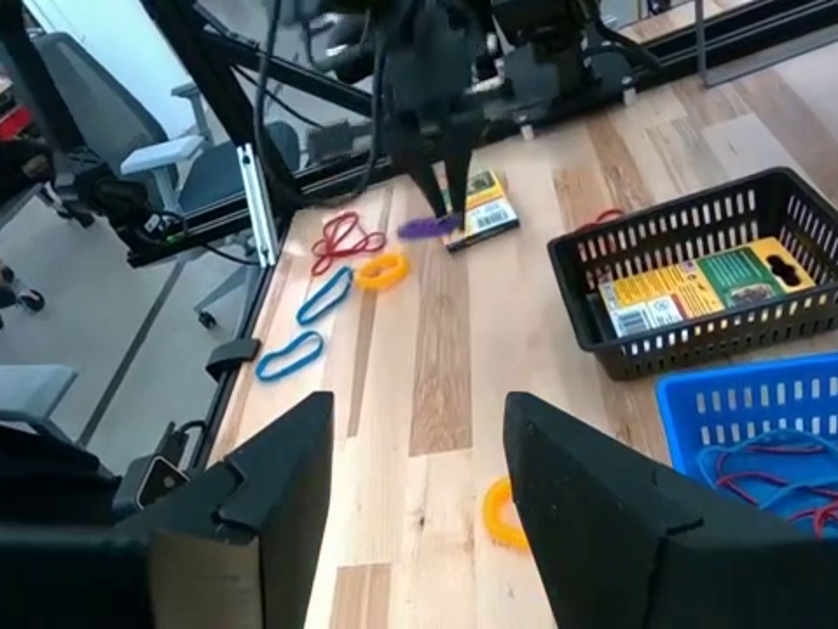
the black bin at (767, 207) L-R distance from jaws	25.6 centimetres to the right.
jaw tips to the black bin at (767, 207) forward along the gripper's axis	28.0 centimetres.
